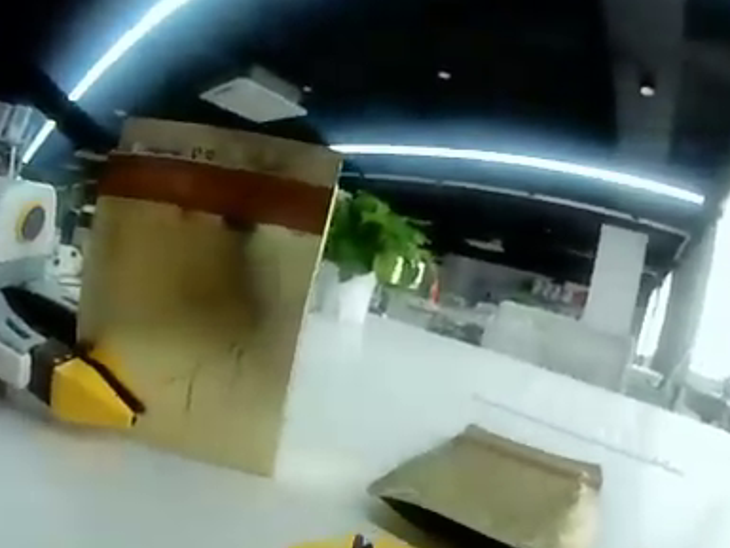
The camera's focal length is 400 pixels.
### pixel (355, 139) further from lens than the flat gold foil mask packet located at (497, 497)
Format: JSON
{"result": true}

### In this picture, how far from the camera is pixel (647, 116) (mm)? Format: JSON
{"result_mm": 2434}

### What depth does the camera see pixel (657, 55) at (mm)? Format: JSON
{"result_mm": 1814}

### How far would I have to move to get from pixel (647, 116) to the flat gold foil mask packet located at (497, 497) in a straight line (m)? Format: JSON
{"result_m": 3.406}

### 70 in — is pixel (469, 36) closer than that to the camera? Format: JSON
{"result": false}

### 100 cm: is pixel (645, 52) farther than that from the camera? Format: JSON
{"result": true}

